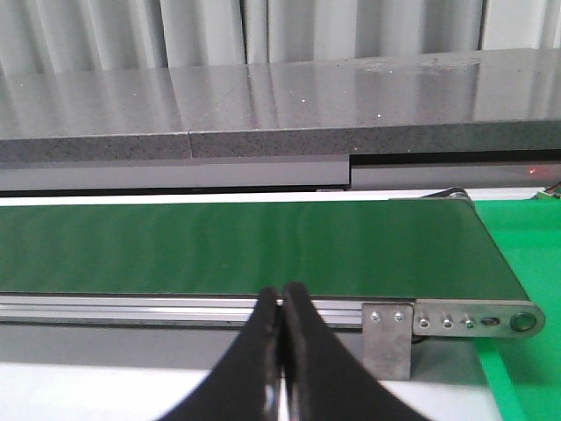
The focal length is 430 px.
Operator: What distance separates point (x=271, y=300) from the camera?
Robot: 4.1 inches.
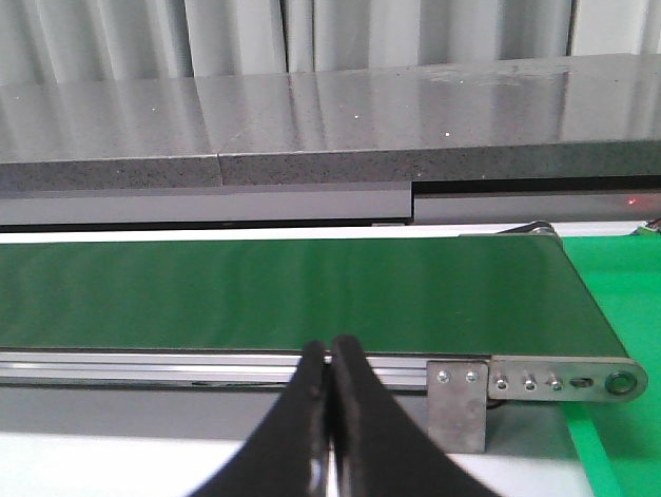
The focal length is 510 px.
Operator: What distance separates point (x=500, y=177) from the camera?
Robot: 21.8 inches.
